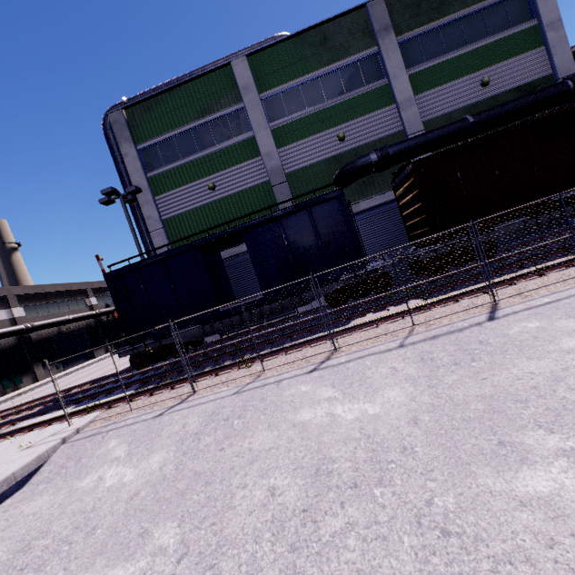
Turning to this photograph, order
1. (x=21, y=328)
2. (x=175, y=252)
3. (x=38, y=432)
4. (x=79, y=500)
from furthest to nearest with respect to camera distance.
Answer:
(x=21, y=328) > (x=175, y=252) > (x=38, y=432) > (x=79, y=500)

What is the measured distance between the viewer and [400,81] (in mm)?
15976

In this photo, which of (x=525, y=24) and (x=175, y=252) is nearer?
(x=175, y=252)

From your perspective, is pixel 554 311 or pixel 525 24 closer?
pixel 554 311

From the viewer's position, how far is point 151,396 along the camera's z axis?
30.2 ft

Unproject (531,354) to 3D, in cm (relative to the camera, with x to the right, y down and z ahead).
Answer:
(422, 116, 501)

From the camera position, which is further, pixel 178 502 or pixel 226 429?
pixel 226 429

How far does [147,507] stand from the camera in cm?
439

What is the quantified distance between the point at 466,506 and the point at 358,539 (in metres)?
1.08

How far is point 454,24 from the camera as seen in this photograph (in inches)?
624

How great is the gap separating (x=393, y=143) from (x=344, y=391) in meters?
15.6

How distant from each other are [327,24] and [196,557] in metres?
22.3

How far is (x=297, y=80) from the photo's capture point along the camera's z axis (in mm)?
16665

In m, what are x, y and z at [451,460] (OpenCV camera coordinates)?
(1.91, 2.01, 3.38)

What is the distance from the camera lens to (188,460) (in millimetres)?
5315

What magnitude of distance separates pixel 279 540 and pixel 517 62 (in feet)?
75.2

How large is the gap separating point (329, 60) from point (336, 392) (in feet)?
60.3

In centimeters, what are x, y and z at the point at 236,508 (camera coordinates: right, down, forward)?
(-66, 286, 376)

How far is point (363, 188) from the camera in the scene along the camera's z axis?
16709 millimetres

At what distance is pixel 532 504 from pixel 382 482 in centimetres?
138

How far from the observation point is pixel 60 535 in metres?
4.42

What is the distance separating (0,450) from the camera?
8.70m

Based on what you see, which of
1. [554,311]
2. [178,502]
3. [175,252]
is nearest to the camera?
[178,502]
